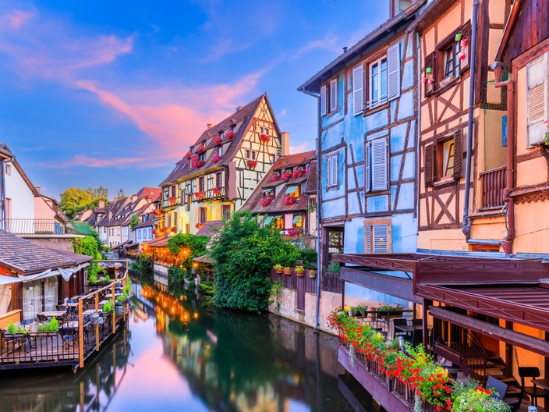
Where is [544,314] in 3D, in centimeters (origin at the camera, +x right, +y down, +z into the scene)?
(297, 118, 405)

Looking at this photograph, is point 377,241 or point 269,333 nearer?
point 377,241

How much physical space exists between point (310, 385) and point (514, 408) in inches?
246

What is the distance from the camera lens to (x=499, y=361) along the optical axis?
7403mm

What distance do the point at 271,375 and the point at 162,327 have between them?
845cm

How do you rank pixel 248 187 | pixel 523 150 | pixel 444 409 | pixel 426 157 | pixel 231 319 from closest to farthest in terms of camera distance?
pixel 444 409 → pixel 523 150 → pixel 426 157 → pixel 231 319 → pixel 248 187

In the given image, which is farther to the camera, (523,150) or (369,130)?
(369,130)

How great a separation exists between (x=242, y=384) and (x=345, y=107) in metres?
10.6

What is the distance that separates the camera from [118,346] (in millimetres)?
15125

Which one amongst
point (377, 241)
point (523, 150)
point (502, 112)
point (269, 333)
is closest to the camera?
point (523, 150)

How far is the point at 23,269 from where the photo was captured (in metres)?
12.4

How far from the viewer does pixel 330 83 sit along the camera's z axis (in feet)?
54.7

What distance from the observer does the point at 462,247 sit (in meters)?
9.42

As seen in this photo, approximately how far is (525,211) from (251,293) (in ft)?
49.4

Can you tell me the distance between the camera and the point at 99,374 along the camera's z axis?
1198 centimetres

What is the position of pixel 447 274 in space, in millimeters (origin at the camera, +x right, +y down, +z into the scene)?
(2919, 1151, 6385)

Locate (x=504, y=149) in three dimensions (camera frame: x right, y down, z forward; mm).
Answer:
(5268, -1290, 8681)

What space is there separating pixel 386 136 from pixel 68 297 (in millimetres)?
15306

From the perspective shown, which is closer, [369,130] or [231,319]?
[369,130]

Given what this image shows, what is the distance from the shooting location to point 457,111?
32.1 feet

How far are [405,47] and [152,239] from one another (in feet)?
126

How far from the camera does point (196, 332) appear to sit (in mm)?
17470

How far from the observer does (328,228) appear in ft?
55.8
